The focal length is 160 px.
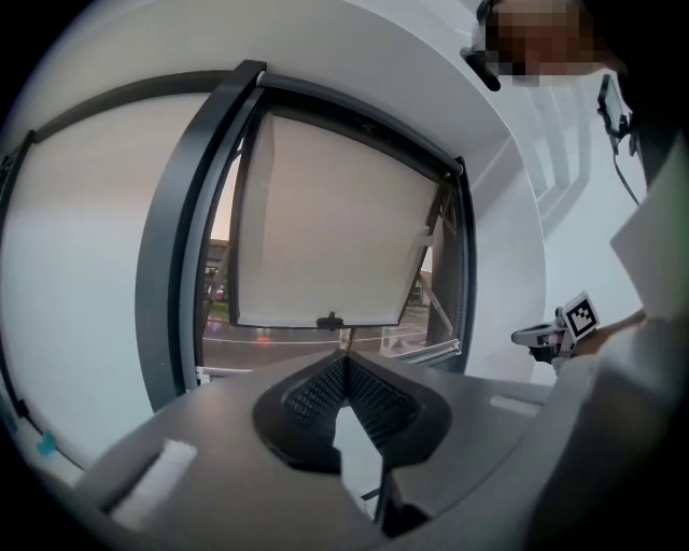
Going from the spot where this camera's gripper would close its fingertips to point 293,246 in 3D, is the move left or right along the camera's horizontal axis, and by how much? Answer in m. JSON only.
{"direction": "left", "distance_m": 0.194}

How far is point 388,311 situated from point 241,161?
883mm

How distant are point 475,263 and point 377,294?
450 mm

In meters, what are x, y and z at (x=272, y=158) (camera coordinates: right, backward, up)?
(-0.236, -0.447, 0.380)

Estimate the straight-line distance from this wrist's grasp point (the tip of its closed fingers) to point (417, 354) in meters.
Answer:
0.457

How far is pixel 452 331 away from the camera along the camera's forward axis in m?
0.579

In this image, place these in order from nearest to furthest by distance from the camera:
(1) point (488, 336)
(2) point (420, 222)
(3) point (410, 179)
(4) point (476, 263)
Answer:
(1) point (488, 336) < (4) point (476, 263) < (3) point (410, 179) < (2) point (420, 222)

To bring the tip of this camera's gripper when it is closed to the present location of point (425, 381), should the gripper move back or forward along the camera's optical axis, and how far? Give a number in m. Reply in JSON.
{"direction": "back", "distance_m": 0.049}

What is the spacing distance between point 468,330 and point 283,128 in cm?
100.5

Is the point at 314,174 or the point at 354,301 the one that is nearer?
the point at 314,174

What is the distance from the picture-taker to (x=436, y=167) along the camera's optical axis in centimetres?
58.6

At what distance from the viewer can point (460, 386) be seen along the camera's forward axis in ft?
0.166

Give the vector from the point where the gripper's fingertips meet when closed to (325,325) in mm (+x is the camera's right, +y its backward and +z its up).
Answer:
(-91, -589, -179)

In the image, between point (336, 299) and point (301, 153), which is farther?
point (336, 299)

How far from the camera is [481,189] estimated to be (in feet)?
1.742

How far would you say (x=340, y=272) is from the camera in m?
0.670

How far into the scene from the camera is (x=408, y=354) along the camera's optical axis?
44.3cm

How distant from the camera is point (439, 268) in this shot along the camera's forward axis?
0.714 meters

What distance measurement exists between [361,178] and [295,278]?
1.519 ft

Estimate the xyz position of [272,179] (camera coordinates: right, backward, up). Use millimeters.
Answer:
(-238, -472, 314)

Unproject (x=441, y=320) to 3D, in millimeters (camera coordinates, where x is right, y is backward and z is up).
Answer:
(448, -669, -216)

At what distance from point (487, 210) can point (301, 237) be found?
753 millimetres

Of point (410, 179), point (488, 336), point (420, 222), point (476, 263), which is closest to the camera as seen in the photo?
point (488, 336)

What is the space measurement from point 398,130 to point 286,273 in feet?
2.162

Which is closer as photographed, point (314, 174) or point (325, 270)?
point (314, 174)

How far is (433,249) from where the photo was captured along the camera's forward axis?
75.2 cm

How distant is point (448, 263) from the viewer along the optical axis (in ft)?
2.149
